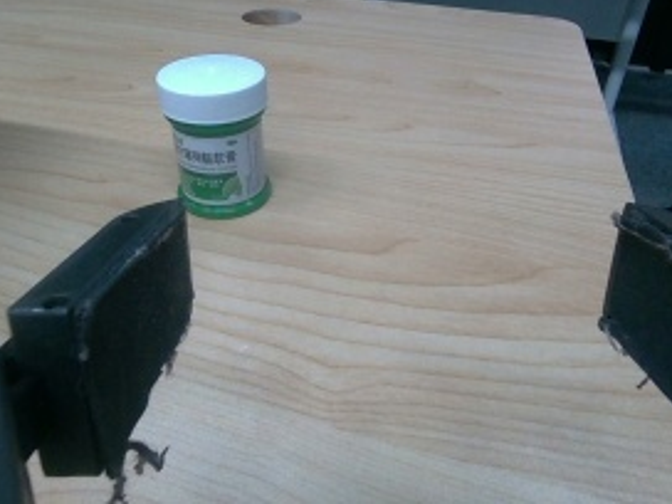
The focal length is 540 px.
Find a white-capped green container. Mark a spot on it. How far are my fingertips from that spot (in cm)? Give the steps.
Where the fingertips would meet: at (387, 238), depth ≈ 11.2 cm
White-capped green container: at (208, 85), depth ≈ 18.9 cm
Ahead = object depth - fingertip depth = 18.9 - 11.2 = 7.7 cm
Right of the fingertips ≈ -5.7 cm
Down from the fingertips ≈ -4.9 cm
Total distance = √(ahead² + right² + down²) = √(7.7² + (-5.7)² + (-4.9)²) = 10.8 cm
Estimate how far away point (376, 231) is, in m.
0.212
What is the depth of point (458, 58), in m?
0.377
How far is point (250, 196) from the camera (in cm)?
21.6
